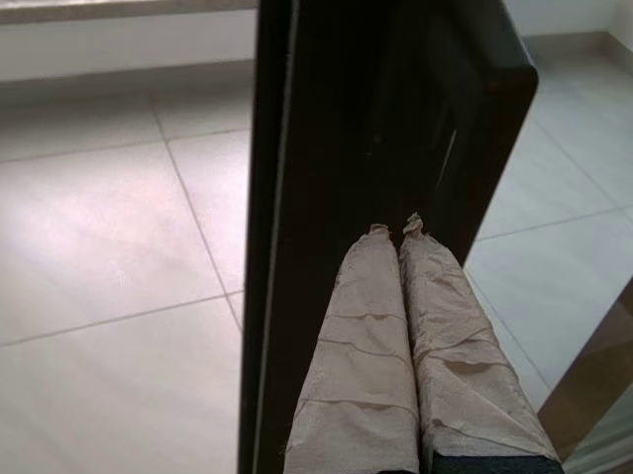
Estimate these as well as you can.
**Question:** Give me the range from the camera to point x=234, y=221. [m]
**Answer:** Approximately 1.661 m.

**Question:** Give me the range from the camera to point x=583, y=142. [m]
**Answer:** Approximately 2.163 m.

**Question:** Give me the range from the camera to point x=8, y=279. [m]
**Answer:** Approximately 1.449 m.

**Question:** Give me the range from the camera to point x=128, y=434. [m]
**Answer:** Approximately 1.230 m.

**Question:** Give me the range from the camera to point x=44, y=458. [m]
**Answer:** Approximately 1.177 m.

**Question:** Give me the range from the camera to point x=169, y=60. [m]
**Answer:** Approximately 2.001 m.

